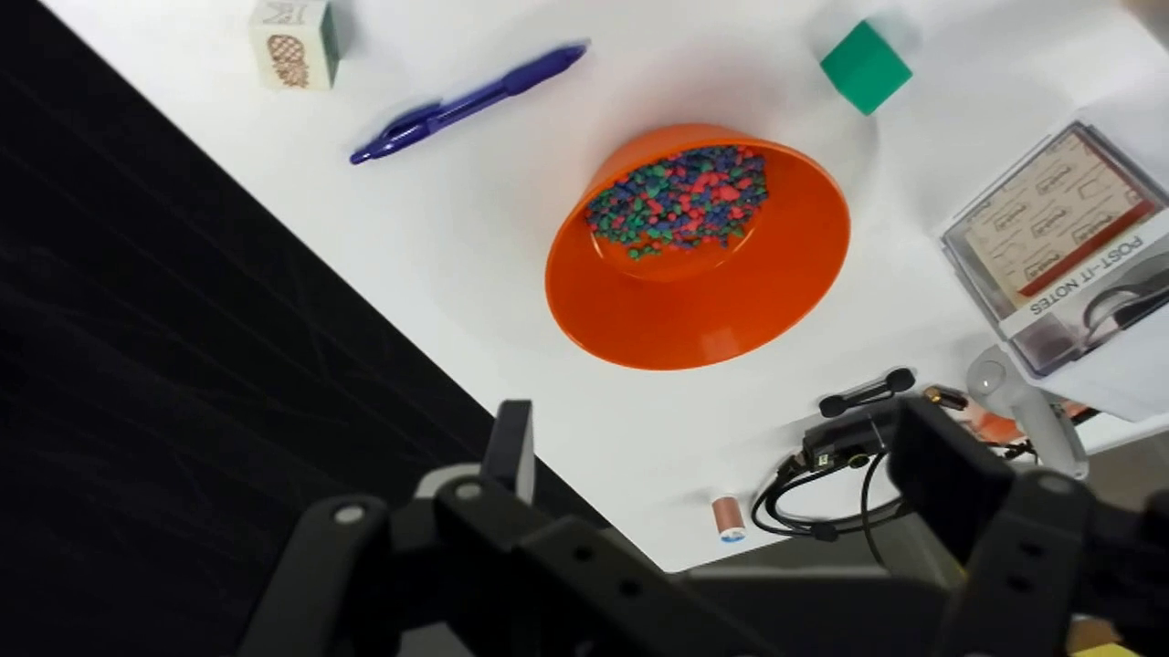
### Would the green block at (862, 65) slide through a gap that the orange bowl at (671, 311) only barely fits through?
yes

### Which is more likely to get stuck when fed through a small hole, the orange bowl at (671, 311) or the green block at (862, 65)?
the orange bowl

